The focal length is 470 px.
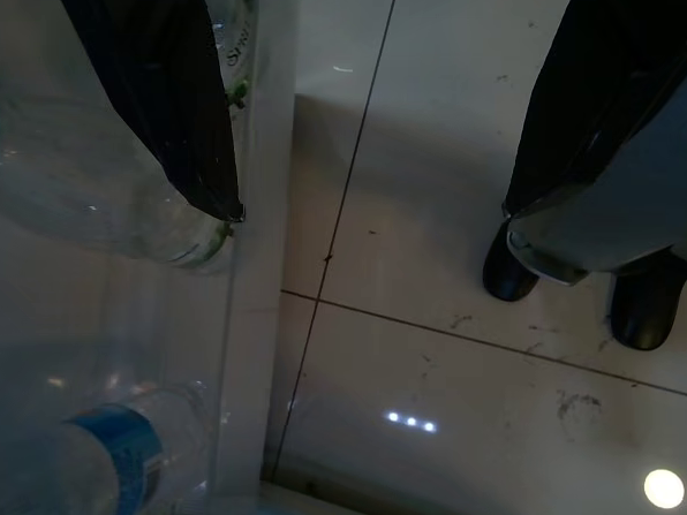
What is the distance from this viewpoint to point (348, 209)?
0.648 m

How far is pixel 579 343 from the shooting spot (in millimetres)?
602

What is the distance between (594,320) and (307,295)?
37.5 centimetres

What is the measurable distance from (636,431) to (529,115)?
24.82 inches

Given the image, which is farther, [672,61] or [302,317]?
[302,317]

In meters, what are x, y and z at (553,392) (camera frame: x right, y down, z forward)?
(0.267, 0.171, 0.598)

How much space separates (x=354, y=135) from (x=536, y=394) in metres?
0.417

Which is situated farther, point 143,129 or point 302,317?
point 302,317

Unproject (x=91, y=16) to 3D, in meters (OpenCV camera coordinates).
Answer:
(-0.034, -0.032, 0.062)

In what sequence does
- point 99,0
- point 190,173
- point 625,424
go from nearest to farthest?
point 99,0
point 190,173
point 625,424

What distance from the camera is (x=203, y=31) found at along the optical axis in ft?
0.276

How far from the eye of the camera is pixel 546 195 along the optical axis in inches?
3.71

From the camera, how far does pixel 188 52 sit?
78 millimetres

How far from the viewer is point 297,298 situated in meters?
0.639

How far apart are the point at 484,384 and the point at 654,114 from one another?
582mm

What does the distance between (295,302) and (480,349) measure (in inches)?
9.94

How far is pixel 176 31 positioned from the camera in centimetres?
7.4

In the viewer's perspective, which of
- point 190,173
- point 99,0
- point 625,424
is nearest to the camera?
point 99,0

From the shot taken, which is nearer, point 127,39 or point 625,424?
point 127,39

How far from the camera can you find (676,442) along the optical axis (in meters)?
0.580

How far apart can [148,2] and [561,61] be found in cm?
7.4

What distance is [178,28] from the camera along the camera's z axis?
0.246 feet

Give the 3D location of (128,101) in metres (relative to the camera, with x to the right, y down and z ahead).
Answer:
(-0.034, -0.025, 0.073)
